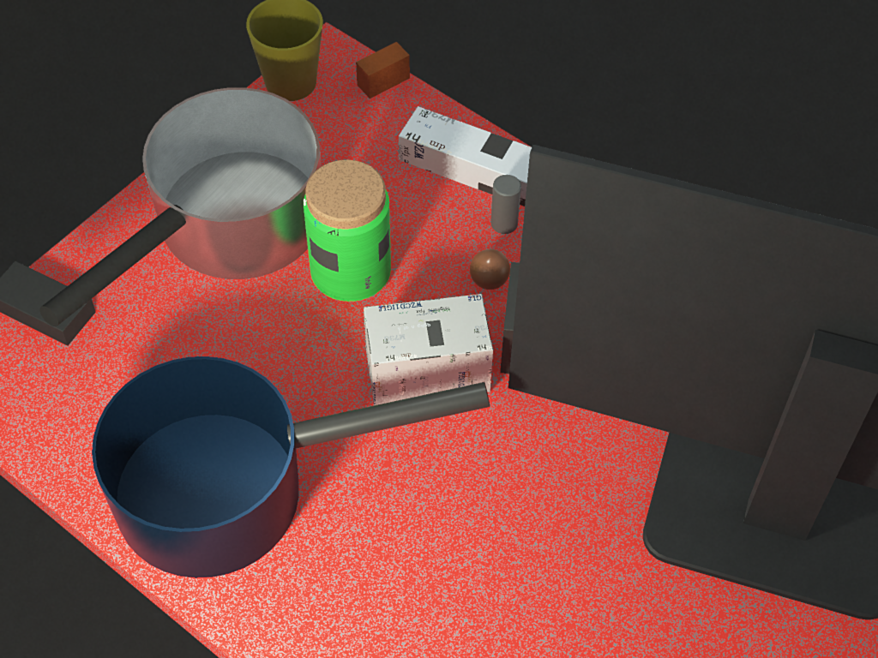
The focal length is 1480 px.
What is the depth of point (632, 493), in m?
1.332
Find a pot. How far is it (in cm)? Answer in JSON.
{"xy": [218, 179], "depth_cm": 152.7}
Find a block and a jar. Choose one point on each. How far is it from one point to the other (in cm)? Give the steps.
Block: at (382, 69), depth ~ 157.5 cm
Jar: at (348, 230), depth ~ 135.4 cm
Difference across the image ~ 18.6 cm
Depth difference = 157.5 - 135.4 = 22.1 cm
Distance = sqrt(difference across the image**2 + depth difference**2) = sqrt(18.6**2 + 22.1**2) = 28.9 cm
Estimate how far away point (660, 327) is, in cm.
115.6
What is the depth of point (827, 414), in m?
1.133
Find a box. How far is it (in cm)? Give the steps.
Pixel: (427, 347)
Opposite edges: (366, 356), (490, 342)
Size in the image = sqrt((490 - 366)**2 + (356 - 342)**2) = 125 px
Physical size ~ 11.2 cm
Distance = focal length * physical size / size in the image = 1480 * 11.2 / 125 = 132.6 cm
